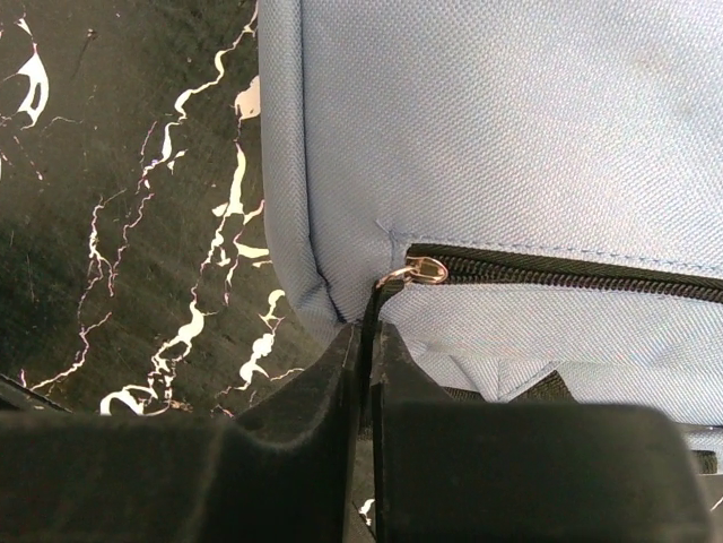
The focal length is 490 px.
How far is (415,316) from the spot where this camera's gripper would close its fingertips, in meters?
0.016

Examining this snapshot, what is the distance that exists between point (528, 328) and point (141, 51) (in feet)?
0.583

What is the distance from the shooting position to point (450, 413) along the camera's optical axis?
33mm

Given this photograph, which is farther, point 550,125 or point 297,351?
point 297,351

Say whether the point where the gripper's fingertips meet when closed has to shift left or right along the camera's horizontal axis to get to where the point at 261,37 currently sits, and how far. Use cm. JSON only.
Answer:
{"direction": "left", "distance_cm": 2.8}

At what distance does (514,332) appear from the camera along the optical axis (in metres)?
0.151

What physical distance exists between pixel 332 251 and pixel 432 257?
0.029 metres

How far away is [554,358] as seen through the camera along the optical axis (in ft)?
0.528

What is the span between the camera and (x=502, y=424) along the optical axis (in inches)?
1.27

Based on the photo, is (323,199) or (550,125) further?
(323,199)

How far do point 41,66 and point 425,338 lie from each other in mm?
184

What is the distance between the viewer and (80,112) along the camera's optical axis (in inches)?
8.07

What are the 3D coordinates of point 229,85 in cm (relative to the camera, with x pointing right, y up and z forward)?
(-5.2, 7.3, 19.7)

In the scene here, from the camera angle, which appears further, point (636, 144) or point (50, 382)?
point (50, 382)

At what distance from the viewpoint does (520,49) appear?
0.108 metres

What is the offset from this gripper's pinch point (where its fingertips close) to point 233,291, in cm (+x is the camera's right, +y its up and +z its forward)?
(-6.0, 1.0, 7.8)

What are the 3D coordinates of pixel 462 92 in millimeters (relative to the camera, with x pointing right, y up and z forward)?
(24, 42, 113)

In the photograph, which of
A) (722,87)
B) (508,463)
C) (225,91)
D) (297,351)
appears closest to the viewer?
(508,463)

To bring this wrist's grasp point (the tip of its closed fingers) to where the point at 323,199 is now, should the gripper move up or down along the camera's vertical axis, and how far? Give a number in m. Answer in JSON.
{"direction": "up", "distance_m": 0.039}

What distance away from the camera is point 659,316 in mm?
146

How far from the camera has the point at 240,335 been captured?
0.768ft

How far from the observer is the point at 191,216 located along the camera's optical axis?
0.217 m

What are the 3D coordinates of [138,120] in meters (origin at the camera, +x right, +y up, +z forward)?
(-0.090, 0.061, 0.204)

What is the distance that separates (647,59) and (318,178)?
0.084m

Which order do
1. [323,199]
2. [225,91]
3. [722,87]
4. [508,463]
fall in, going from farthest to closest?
[225,91]
[323,199]
[722,87]
[508,463]

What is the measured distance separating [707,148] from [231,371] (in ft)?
0.689

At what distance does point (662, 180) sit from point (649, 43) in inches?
1.23
